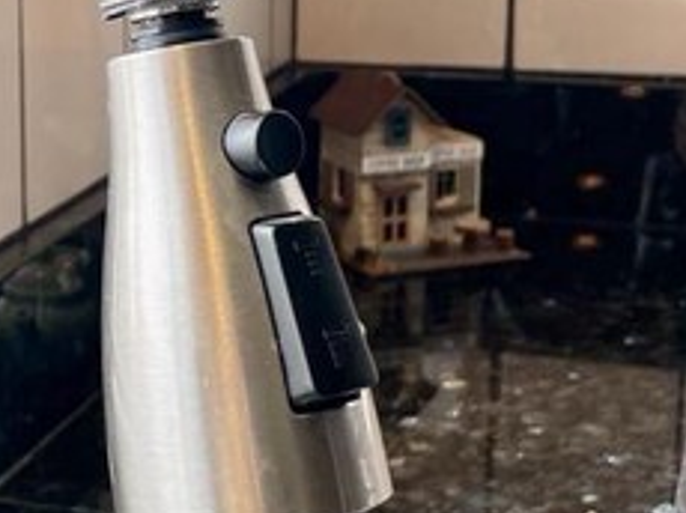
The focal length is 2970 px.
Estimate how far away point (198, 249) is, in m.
0.61
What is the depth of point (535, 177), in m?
1.62
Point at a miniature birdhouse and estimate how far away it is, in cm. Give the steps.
Position in the image: (401, 180)
Edges: (332, 85), (463, 266)
Span in the image = sqrt((463 - 332)^2 + (266 - 85)^2) = 223 px
True span: about 11.6 cm
Depth = focal length * true span / span in the image = 2970 * 11.6 / 223 = 154.5 cm
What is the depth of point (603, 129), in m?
1.59
